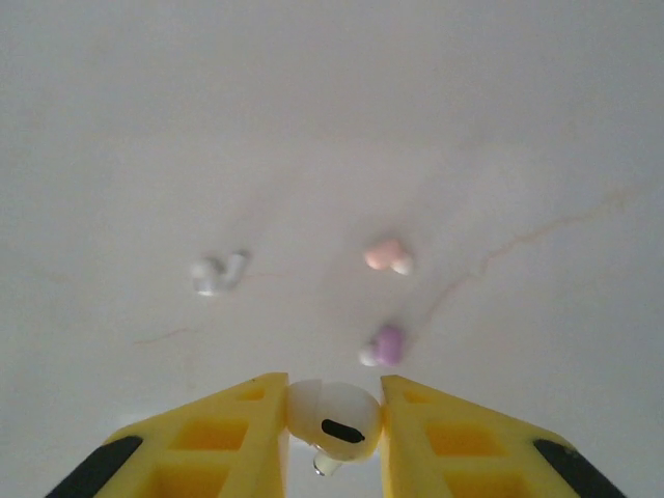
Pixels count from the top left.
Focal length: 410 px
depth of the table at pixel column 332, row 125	24.0 cm
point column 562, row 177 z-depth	22.9 cm
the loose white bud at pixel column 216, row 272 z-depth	24.9 cm
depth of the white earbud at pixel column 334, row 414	8.3 cm
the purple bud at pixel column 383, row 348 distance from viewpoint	23.0 cm
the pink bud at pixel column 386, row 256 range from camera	23.1 cm
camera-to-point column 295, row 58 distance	24.1 cm
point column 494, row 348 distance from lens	23.4 cm
